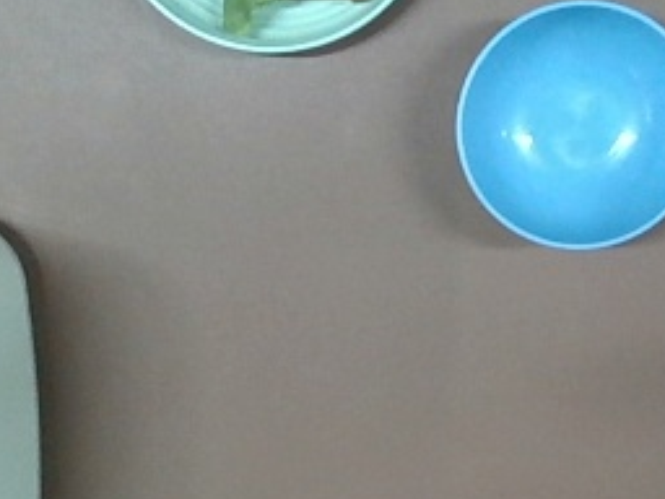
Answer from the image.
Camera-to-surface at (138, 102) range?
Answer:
63.3 cm
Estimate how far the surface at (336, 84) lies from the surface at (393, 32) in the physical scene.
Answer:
4.6 cm
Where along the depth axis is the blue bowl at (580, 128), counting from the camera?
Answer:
57.5 cm
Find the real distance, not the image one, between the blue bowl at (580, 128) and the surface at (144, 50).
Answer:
26.5 cm
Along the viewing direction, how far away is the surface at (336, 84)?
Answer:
61.3 cm
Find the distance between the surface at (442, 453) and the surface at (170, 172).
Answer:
24.5 cm
